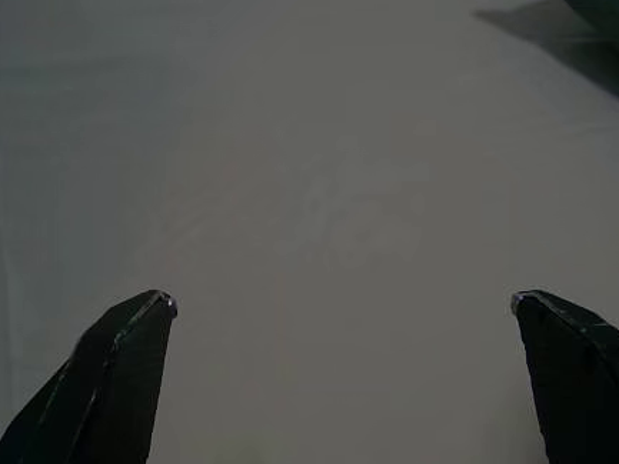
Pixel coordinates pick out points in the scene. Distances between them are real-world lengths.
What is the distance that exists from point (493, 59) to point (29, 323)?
1.499 feet

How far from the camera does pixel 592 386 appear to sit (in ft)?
0.268

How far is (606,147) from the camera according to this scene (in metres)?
0.455

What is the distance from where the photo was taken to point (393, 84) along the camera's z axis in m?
0.537

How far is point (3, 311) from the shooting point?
436 millimetres

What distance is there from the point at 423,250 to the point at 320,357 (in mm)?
109

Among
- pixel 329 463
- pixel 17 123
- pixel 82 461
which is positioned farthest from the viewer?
pixel 17 123

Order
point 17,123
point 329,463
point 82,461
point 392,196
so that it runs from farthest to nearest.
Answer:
1. point 17,123
2. point 392,196
3. point 329,463
4. point 82,461

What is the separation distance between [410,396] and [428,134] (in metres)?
0.229

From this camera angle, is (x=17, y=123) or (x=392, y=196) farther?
(x=17, y=123)

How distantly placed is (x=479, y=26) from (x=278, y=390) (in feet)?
1.373

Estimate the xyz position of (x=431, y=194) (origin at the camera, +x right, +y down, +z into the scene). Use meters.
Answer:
(0.093, -0.028, 0.448)

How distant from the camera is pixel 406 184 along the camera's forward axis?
17.98 inches

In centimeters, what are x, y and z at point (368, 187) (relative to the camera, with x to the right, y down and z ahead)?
(4.6, -3.4, 46.1)

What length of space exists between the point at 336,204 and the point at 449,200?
0.281 ft

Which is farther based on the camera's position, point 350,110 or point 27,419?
point 350,110

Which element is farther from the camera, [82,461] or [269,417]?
[269,417]

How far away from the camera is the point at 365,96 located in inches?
20.93

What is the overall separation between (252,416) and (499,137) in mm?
294

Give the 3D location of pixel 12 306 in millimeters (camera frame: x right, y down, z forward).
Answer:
(-227, 57, 438)

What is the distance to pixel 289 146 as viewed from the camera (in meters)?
0.502

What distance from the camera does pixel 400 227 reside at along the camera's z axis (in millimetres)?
432

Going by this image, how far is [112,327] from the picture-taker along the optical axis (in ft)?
0.286
